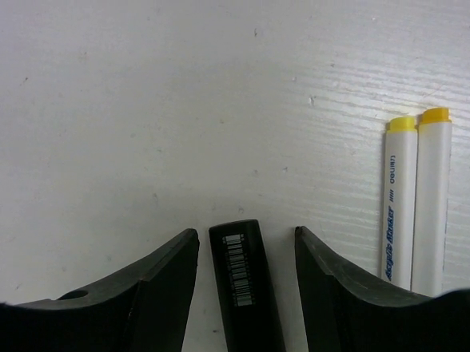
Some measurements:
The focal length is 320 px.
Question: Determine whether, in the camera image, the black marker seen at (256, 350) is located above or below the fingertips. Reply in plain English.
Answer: In the camera image, the black marker seen at (256, 350) is below the fingertips.

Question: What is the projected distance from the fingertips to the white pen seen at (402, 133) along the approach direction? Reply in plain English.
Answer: Approx. 1.1 in.

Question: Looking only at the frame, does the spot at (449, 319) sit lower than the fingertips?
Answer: Yes.

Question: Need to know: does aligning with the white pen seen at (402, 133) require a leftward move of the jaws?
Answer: No

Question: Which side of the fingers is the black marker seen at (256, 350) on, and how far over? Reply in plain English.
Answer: Approximately 0.2 in right.

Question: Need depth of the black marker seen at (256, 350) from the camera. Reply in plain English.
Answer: 5.6 in.

